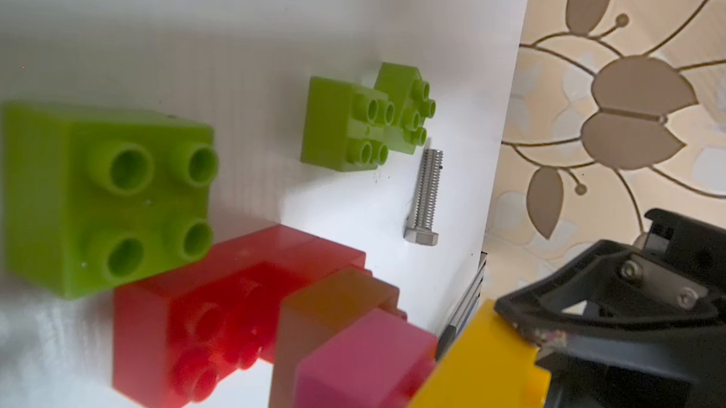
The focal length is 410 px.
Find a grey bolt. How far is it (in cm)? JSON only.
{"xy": [419, 232], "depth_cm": 28.7}
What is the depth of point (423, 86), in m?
0.201
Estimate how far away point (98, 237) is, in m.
0.077
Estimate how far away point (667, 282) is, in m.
0.145
